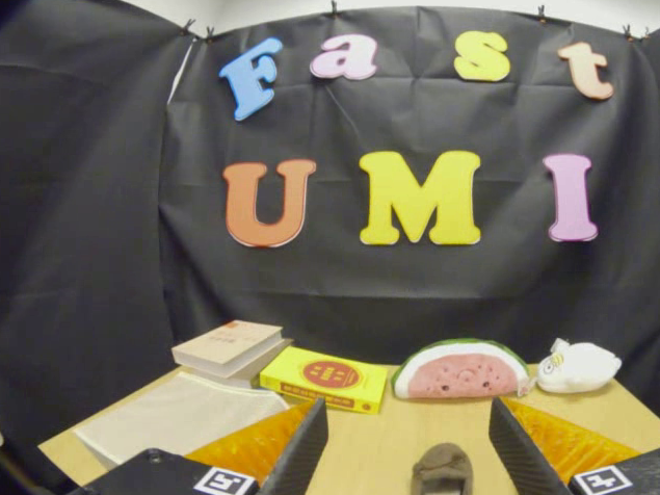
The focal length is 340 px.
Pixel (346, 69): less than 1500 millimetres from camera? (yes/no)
Yes
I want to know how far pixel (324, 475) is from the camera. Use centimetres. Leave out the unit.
39.7
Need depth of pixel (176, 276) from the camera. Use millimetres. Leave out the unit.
1162
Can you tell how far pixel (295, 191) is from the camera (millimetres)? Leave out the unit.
1070
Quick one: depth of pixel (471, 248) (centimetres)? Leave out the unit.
90.0
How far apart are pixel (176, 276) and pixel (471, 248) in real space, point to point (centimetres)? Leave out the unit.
103.2
